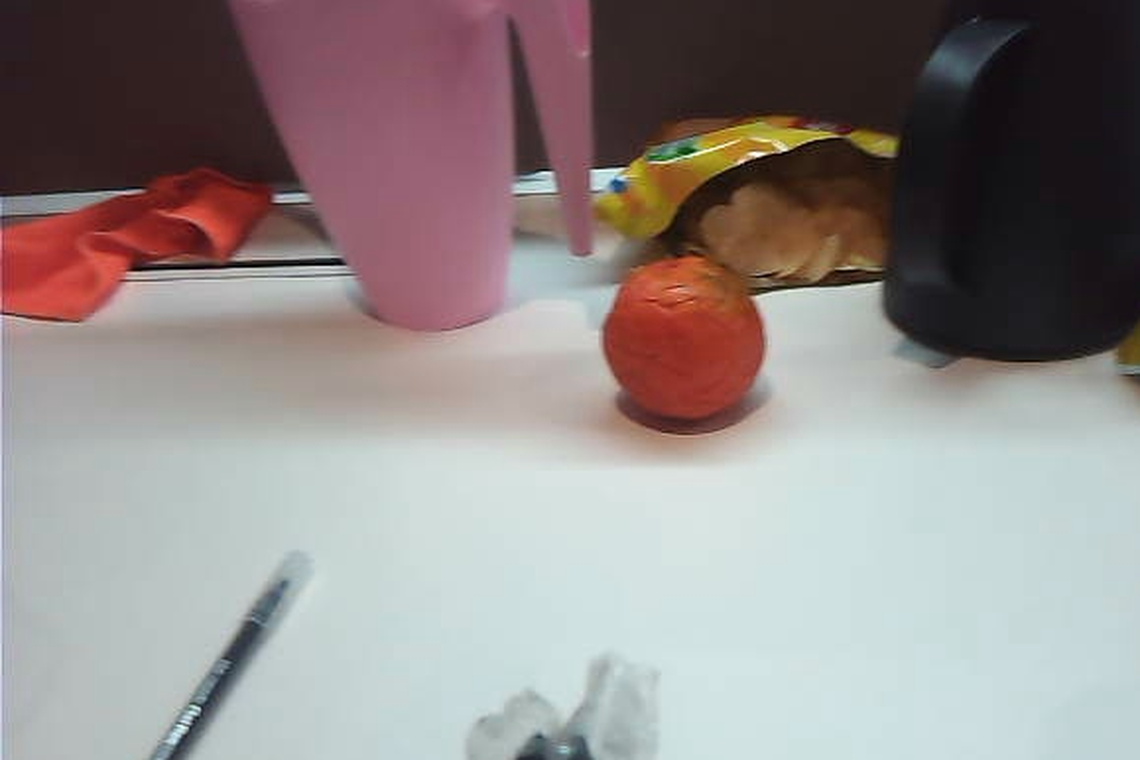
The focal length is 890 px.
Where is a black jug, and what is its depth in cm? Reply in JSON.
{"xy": [1022, 154], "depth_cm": 38.5}
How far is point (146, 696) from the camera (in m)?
0.300
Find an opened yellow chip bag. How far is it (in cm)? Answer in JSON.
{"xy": [759, 191], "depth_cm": 54.3}
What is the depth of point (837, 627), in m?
0.297
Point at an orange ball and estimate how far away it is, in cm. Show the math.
Pixel: (684, 337)
Opposite edges: (680, 257), (686, 422)
Apparent size = sqrt((686 - 680)^2 + (422 - 257)^2) = 165 px
True size: about 7.3 cm
Distance from the camera = focal length * true size / apparent size = 890 * 7.3 / 165 = 39.4 cm
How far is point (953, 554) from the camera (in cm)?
32.1
